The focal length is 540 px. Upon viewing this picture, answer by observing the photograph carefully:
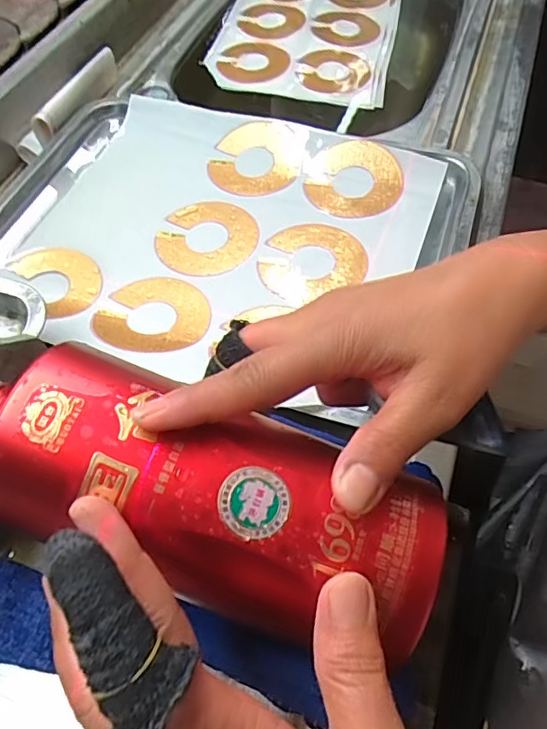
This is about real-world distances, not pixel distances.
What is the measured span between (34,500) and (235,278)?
25.0 cm

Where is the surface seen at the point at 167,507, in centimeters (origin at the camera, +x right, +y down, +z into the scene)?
(-3.8, 5.1, 19.2)

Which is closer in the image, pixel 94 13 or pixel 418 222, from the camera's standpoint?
pixel 418 222

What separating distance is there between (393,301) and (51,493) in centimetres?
15.4

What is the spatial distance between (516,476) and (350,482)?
0.916 feet

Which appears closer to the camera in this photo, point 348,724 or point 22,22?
point 348,724

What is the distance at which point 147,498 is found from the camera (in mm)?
193

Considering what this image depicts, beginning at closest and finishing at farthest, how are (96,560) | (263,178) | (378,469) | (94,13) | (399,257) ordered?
(96,560)
(378,469)
(399,257)
(263,178)
(94,13)

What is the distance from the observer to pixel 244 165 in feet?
1.629

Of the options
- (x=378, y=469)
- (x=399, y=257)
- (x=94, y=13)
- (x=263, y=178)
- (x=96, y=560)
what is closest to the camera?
(x=96, y=560)

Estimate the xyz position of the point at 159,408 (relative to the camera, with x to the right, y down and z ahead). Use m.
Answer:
(-0.041, 0.016, 0.193)

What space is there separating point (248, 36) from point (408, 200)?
0.377 metres

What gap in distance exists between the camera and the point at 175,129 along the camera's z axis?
0.514 meters

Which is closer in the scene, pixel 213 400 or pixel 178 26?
pixel 213 400

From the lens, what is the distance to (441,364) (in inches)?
8.02

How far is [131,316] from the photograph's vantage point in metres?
0.393

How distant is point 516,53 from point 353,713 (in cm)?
65.1

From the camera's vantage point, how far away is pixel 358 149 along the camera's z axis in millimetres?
474

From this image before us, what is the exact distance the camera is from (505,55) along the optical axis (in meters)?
0.584

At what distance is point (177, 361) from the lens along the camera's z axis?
0.366 meters

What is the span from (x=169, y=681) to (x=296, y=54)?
0.680 m

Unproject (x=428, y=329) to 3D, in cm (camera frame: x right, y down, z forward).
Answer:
(6.0, -1.4, 20.9)

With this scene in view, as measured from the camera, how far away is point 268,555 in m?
0.192
